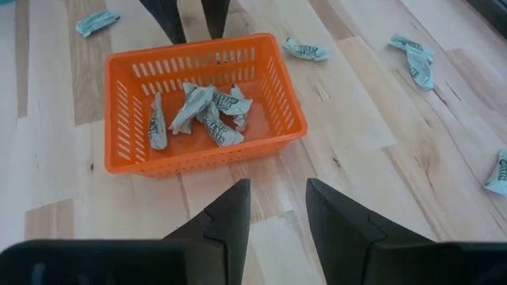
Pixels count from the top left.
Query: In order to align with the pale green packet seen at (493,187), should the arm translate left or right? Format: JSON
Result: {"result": "right"}
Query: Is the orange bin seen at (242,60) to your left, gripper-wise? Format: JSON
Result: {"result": true}
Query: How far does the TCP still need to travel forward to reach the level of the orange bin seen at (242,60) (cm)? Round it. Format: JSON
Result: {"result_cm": 18}
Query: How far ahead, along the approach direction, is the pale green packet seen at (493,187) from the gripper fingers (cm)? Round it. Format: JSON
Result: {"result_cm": 11}
